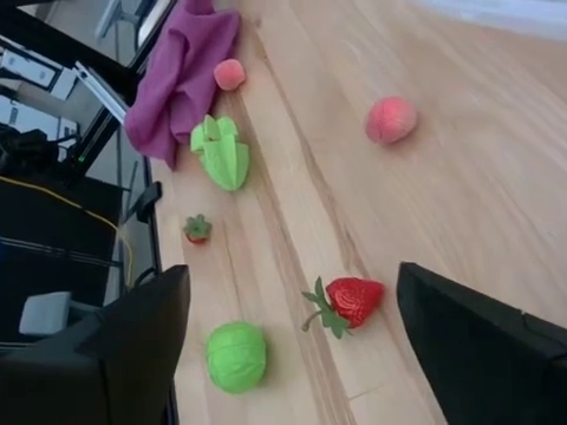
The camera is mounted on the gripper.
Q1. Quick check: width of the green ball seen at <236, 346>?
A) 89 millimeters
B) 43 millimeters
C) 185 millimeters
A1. B)

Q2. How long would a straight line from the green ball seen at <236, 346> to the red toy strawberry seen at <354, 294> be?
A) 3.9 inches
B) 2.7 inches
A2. A)

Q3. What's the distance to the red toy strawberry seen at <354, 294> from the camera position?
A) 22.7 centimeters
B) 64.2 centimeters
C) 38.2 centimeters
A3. A)

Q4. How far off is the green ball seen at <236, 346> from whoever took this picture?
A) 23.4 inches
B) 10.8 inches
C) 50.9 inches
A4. B)

